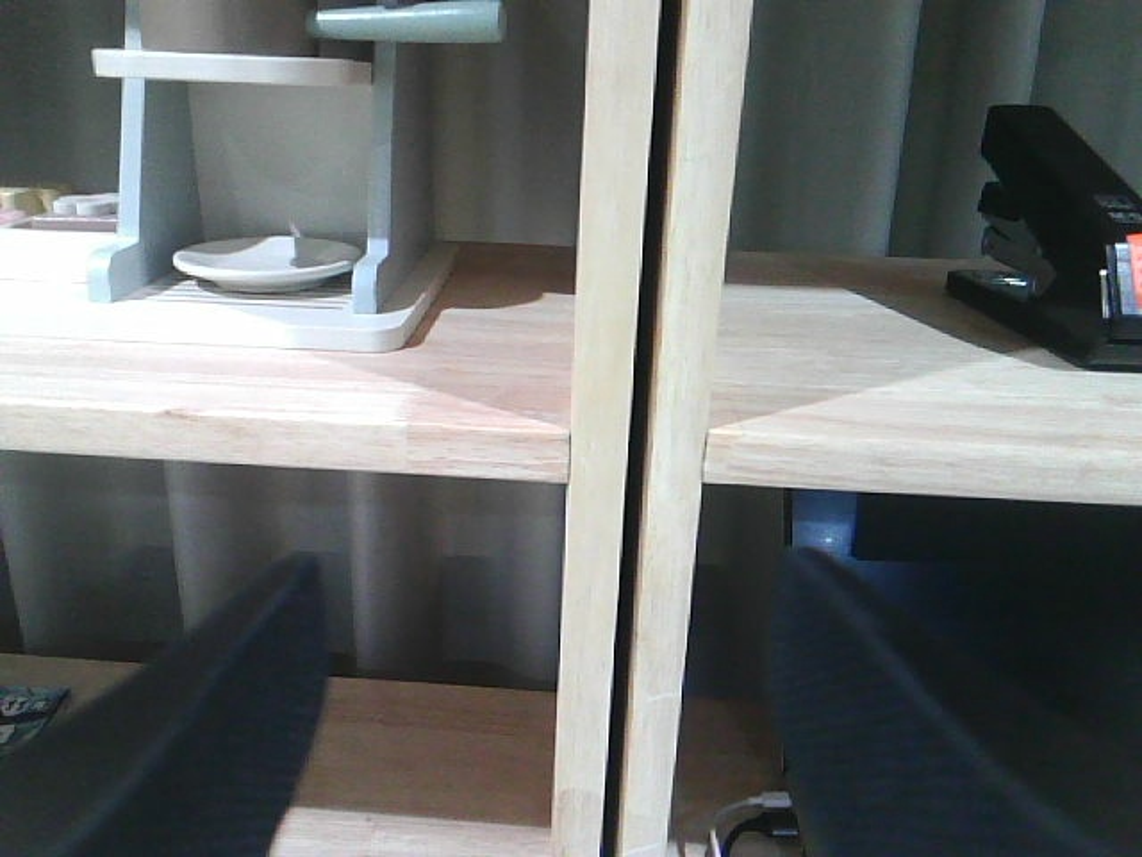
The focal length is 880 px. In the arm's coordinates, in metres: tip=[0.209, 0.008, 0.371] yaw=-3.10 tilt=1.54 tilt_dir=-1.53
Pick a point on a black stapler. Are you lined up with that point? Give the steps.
Black stapler: pixel (1060, 213)
Spot straight below the gripper: (540, 849)
Gap right in the picture: about 0.225 m
Gap up in the picture: about 0.276 m
Picture right, in the arm's axes = (cos(yaw), sin(yaw)) = (cos(-3.10), sin(-3.10)) = (-0.999, -0.042)
Picture up, in the arm's axes = (-sin(yaw), cos(yaw)) = (0.042, -0.999)
Move = gap right * picture right + gap up * picture up = 0.225 * (-0.999, -0.042) + 0.276 * (0.042, -0.999) = (-0.213, -0.285) m
New position = tip + move = (0.209, 0.008) + (-0.213, -0.285) = (-0.004, -0.277) m
Distance to move = sqrt((-0.213)^2 + (-0.285)^2) = 0.356 m
Lined up (within 0.02 m)? 0.356 >= 0.02, so no
